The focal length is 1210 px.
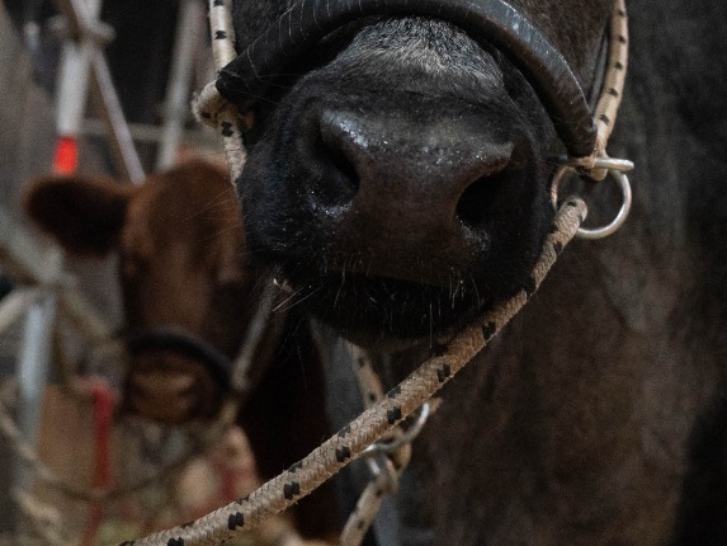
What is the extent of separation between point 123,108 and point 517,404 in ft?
50.2

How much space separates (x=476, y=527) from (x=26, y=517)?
289 cm

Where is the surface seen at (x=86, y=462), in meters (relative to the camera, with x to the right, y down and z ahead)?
(-1.53, 1.06, 7.35)

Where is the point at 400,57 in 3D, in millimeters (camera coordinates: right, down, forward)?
(42, -242, 1354)

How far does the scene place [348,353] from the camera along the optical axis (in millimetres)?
2113

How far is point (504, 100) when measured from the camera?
136cm

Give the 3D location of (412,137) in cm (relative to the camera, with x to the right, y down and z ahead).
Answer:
(5, -14, 127)

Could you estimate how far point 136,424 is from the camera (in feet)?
20.2

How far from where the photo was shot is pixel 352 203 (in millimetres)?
1306

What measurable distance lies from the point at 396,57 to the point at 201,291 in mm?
2684

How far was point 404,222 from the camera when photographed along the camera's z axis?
4.20 feet

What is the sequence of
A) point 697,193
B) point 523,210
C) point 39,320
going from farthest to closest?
point 39,320, point 697,193, point 523,210

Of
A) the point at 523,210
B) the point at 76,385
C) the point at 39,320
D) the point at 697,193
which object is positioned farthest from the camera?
the point at 76,385

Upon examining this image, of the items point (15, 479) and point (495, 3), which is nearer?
point (495, 3)

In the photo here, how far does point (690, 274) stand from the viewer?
214 centimetres

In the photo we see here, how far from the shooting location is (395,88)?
1.31 m

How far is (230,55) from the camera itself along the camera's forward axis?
5.58 feet

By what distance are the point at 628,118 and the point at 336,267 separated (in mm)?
917

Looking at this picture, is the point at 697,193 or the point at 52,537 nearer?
the point at 697,193

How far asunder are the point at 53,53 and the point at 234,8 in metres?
8.21

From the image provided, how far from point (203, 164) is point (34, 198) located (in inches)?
21.6

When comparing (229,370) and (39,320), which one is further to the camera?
(39,320)

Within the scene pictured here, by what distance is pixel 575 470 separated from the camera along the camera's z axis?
206cm
